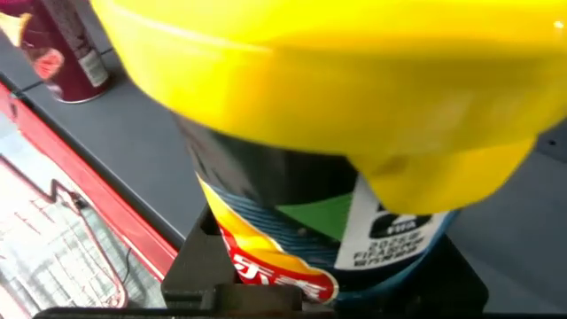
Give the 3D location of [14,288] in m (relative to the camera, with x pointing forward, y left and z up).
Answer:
(1.078, 0.991, -0.460)

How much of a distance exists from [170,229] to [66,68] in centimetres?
20.8

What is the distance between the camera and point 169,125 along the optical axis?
315 millimetres

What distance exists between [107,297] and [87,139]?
0.998 m

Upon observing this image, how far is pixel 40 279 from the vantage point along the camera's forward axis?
1.089m

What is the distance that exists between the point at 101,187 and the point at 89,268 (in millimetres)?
1074

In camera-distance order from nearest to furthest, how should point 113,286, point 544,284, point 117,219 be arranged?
1. point 544,284
2. point 117,219
3. point 113,286

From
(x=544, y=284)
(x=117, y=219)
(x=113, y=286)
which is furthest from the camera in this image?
(x=113, y=286)

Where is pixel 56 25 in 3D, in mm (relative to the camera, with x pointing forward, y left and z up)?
(268, 211, 127)

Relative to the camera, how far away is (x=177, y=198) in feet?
0.851

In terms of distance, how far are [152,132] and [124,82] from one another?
0.327 ft

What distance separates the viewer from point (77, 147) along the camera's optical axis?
29.7 cm

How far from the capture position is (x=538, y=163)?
0.293 metres

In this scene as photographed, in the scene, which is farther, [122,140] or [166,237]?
[122,140]

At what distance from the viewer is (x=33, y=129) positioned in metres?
0.323

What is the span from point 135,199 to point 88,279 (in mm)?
1093

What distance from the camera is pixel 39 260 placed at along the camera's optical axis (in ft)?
3.684

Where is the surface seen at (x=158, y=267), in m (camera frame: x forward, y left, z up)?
(0.249, 0.108, -0.089)

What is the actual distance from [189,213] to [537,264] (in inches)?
11.08

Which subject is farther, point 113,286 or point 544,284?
point 113,286

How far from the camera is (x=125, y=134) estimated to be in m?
0.306

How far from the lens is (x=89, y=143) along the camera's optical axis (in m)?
0.296

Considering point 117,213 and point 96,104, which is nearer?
point 117,213
